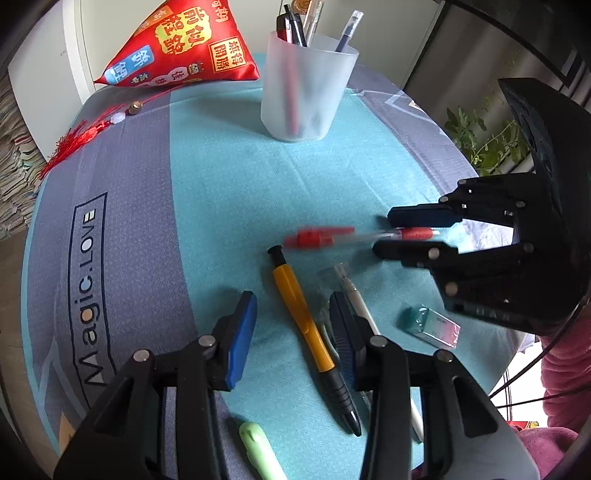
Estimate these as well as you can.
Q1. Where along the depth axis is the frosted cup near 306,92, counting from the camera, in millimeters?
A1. 151 millimeters, roughly.

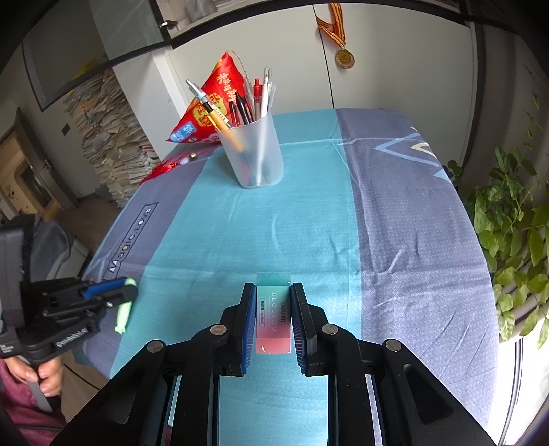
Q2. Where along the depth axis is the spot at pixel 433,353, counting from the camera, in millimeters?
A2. 110 millimeters, roughly.

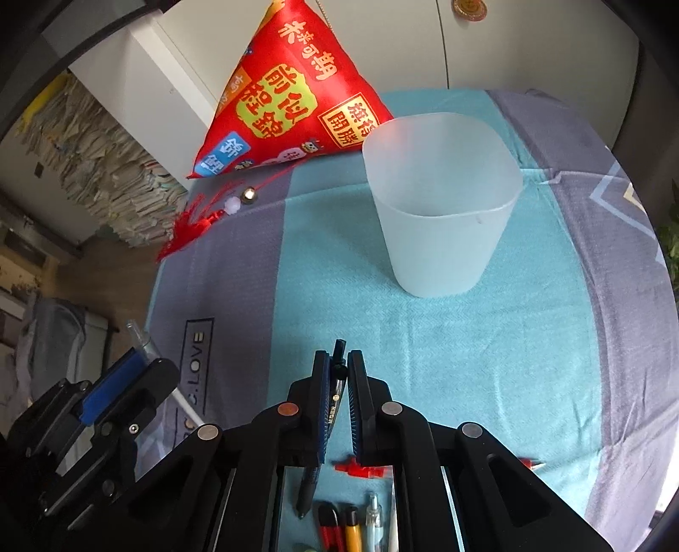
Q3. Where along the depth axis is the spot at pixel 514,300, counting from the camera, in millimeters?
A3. 151 millimeters, roughly.

